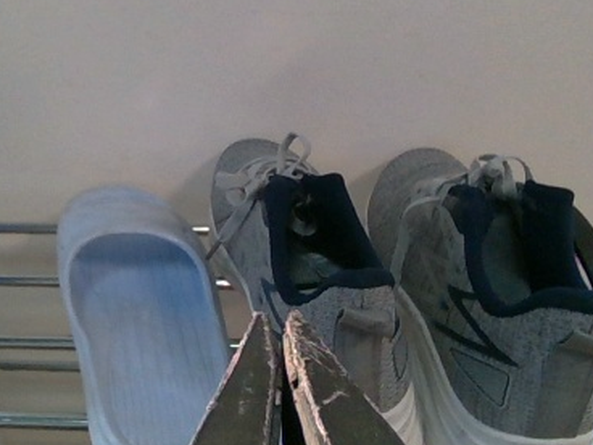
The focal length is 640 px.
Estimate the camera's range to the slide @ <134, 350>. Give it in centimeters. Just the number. 38.1
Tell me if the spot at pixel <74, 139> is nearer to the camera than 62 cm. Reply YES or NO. YES
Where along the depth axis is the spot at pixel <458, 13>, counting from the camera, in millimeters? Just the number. 448
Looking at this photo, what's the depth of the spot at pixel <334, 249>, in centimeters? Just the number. 35.5
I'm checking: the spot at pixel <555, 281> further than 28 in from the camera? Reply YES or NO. NO
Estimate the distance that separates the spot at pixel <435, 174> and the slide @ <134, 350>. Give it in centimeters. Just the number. 22.8
